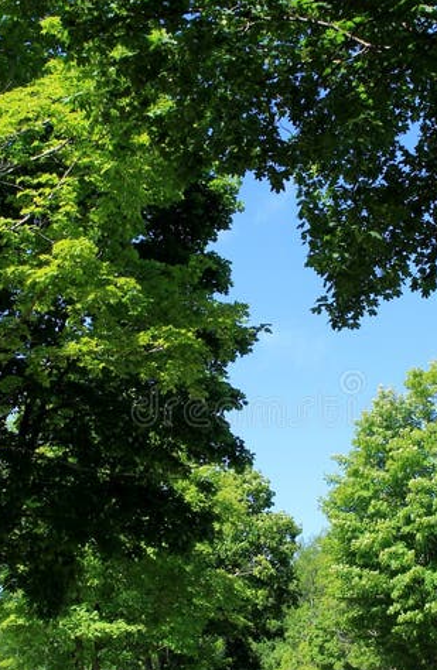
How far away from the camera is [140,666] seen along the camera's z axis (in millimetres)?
33560

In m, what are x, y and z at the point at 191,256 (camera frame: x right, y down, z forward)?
(-0.41, -1.22, 14.21)

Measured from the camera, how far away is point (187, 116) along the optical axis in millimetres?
8467

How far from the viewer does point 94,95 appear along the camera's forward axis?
31.0 ft

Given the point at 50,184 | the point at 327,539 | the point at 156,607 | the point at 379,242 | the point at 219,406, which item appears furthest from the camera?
the point at 327,539

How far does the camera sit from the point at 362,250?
10.2 m

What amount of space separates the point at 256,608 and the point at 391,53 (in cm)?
3905

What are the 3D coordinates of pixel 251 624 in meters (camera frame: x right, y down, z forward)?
(1.55, 13.92, 42.07)

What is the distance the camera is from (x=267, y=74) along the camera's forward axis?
327 inches

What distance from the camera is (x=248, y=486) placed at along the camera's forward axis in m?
44.8

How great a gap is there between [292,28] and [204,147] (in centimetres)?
150

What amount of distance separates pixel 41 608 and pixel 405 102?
32.9 ft

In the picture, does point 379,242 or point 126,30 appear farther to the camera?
point 379,242

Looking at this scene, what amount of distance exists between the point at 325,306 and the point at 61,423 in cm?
568

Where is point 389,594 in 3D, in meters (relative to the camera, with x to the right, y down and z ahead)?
(5.72, 8.70, 29.04)

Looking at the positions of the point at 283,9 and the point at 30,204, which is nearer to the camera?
the point at 283,9

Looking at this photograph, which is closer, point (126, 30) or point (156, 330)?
point (126, 30)

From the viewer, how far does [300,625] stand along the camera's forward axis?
75960 millimetres

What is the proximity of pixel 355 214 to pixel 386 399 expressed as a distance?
25157 mm

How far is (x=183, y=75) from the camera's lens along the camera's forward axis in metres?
8.09

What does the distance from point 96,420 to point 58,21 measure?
7.09 meters

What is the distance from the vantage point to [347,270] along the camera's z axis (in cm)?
1014

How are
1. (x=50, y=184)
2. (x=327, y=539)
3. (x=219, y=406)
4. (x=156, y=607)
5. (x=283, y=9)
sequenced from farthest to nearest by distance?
(x=327, y=539) > (x=156, y=607) > (x=219, y=406) > (x=50, y=184) > (x=283, y=9)
